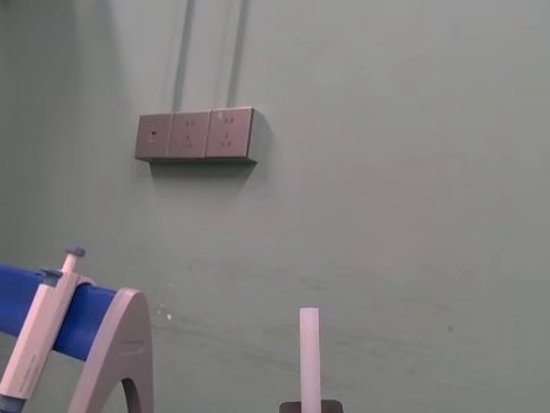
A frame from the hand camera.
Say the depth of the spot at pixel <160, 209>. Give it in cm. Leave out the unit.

95

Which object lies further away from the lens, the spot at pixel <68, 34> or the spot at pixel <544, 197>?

spot at pixel <68, 34>

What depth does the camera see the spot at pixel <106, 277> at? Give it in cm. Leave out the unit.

99

